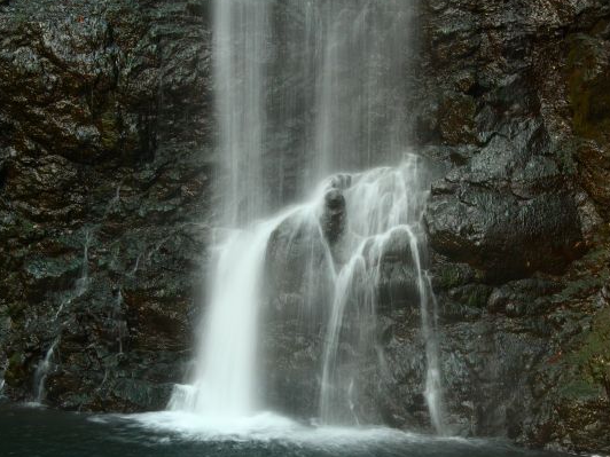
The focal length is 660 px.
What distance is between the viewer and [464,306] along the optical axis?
11.0m

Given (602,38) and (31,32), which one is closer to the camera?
(602,38)

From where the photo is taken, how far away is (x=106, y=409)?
11590mm

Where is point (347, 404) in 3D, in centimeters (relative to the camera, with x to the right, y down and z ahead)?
(71, 290, 1078)

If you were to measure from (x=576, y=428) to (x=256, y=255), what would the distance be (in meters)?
6.33

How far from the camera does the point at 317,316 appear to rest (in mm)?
11558

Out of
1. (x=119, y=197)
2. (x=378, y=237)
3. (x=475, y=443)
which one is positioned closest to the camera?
(x=475, y=443)

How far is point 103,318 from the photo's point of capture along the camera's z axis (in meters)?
12.5

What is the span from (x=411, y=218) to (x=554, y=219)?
2468 mm

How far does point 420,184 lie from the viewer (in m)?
12.5

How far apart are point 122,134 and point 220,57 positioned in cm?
280

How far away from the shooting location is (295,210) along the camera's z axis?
13.1m

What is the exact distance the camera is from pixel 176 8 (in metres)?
14.9

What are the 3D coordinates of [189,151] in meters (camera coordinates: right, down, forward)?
(-2.52, -1.68, 14.46)

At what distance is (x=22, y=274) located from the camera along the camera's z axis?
44.5 feet

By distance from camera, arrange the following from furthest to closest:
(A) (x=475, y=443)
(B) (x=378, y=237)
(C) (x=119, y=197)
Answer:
(C) (x=119, y=197) > (B) (x=378, y=237) > (A) (x=475, y=443)

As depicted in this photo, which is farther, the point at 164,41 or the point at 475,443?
the point at 164,41

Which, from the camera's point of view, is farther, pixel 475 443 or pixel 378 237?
pixel 378 237

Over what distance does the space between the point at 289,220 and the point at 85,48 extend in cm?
590

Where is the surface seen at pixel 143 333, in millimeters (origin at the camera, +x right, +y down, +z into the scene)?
(-3022, 1980, 12408)

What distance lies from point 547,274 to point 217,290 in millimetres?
6004

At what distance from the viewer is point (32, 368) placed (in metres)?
12.5

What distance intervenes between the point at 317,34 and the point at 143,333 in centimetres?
764
